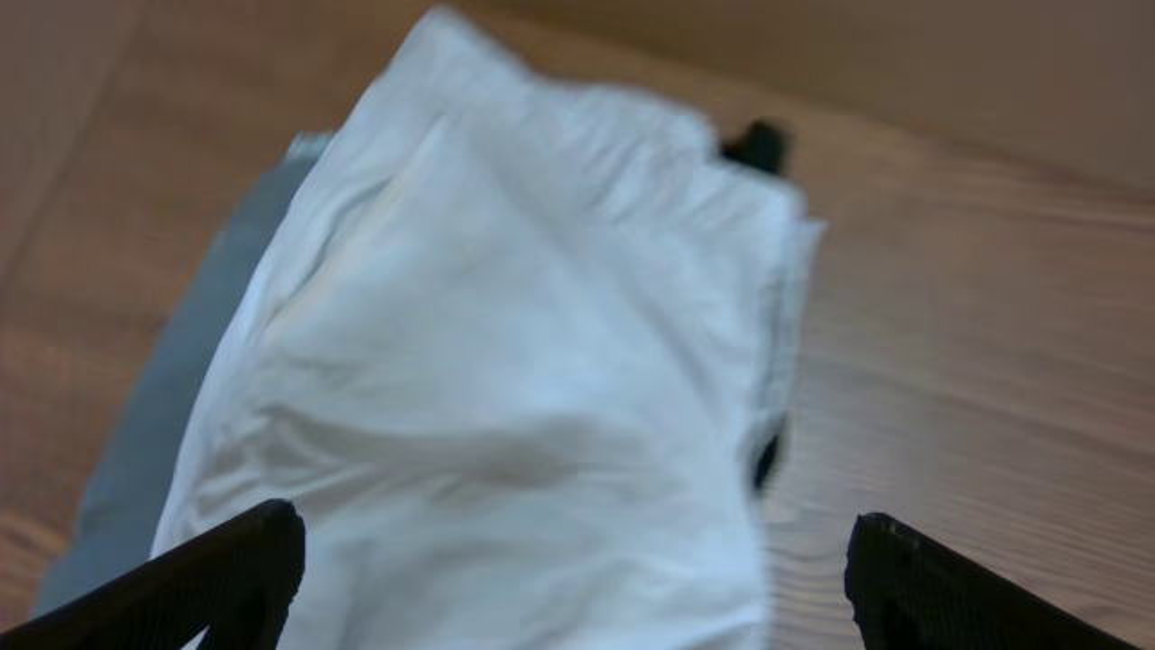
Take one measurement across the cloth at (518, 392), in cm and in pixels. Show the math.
True size ≈ 25.2 cm
Edge pixels: (250, 282), (748, 487)
Size in the image = √((748 - 250)² + (487 - 282)²) = 539 px
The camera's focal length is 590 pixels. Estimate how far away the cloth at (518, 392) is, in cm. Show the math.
Depth = focal length × true size / size in the image = 590 × 25.2 / 539 = 27.6 cm
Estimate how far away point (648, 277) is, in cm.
28.3
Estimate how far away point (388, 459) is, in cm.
28.2
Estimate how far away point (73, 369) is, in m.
0.32
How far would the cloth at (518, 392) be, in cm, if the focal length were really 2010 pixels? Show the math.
Depth = focal length × true size / size in the image = 2010 × 25.2 / 539 = 94.0 cm
